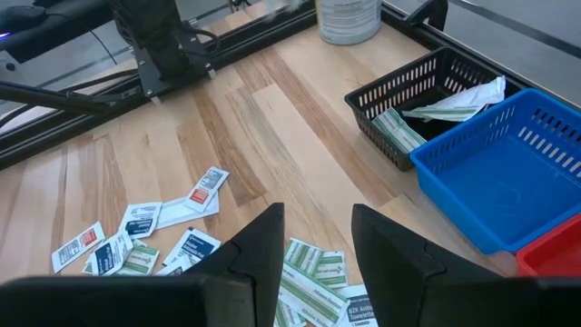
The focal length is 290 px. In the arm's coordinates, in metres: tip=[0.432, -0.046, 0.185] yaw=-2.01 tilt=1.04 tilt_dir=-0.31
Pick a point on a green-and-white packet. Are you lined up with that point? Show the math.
Green-and-white packet: at (331, 273)
Spot straight below the gripper: (349, 318)
Error right in the picture ~ -0.012 m
Error up in the picture ~ 0.040 m
Picture right, in the arm's axes = (cos(yaw), sin(yaw)) = (cos(-2.01), sin(-2.01)) = (-0.425, -0.905)
Picture up, in the arm's axes = (-sin(yaw), cos(yaw)) = (0.905, -0.425)
Move = error right * picture right + error up * picture up = -0.012 * (-0.425, -0.905) + 0.040 * (0.905, -0.425) = (0.041, -0.006) m
Goal = tip + move = (0.432, -0.046) + (0.041, -0.006) = (0.473, -0.052) m
Length of the move = sqrt(0.041**2 + (-0.006)**2) = 0.041 m
Lined up (within 0.02 m)? 0.041 >= 0.02, so no
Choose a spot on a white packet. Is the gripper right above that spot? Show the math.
White packet: at (92, 236)
Spot straight below the gripper: (349, 318)
Error right in the picture ~ -0.308 m
Error up in the picture ~ 0.100 m
Picture right, in the arm's axes = (cos(yaw), sin(yaw)) = (cos(-2.01), sin(-2.01)) = (-0.425, -0.905)
Picture up, in the arm's axes = (-sin(yaw), cos(yaw)) = (0.905, -0.425)
Move = error right * picture right + error up * picture up = -0.308 * (-0.425, -0.905) + 0.100 * (0.905, -0.425) = (0.221, 0.236) m
Goal = tip + move = (0.432, -0.046) + (0.221, 0.236) = (0.653, 0.190) m
Length of the move = sqrt(0.221**2 + 0.236**2) = 0.323 m
Lined up (within 0.02 m)? 0.323 >= 0.02, so no
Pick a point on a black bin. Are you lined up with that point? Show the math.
Black bin: at (442, 73)
Spot straight below the gripper: (349, 318)
Error right in the picture ~ 0.153 m
Error up in the picture ~ 0.275 m
Picture right, in the arm's axes = (cos(yaw), sin(yaw)) = (cos(-2.01), sin(-2.01)) = (-0.425, -0.905)
Picture up, in the arm's axes = (-sin(yaw), cos(yaw)) = (0.905, -0.425)
Move = error right * picture right + error up * picture up = 0.153 * (-0.425, -0.905) + 0.275 * (0.905, -0.425) = (0.184, -0.255) m
Goal = tip + move = (0.432, -0.046) + (0.184, -0.255) = (0.616, -0.301) m
Length of the move = sqrt(0.184**2 + (-0.255)**2) = 0.314 m
Lined up (within 0.02 m)? 0.314 >= 0.02, so no
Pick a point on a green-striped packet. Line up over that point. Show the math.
Green-striped packet: at (303, 254)
Spot straight below the gripper: (349, 318)
Error right in the picture ~ -0.039 m
Error up in the picture ~ 0.060 m
Picture right, in the arm's axes = (cos(yaw), sin(yaw)) = (cos(-2.01), sin(-2.01)) = (-0.425, -0.905)
Picture up, in the arm's axes = (-sin(yaw), cos(yaw)) = (0.905, -0.425)
Move = error right * picture right + error up * picture up = -0.039 * (-0.425, -0.905) + 0.060 * (0.905, -0.425) = (0.071, 0.010) m
Goal = tip + move = (0.432, -0.046) + (0.071, 0.010) = (0.503, -0.036) m
Length of the move = sqrt(0.071**2 + 0.010**2) = 0.072 m
Already lined up (within 0.02 m)? 0.072 >= 0.02, so no
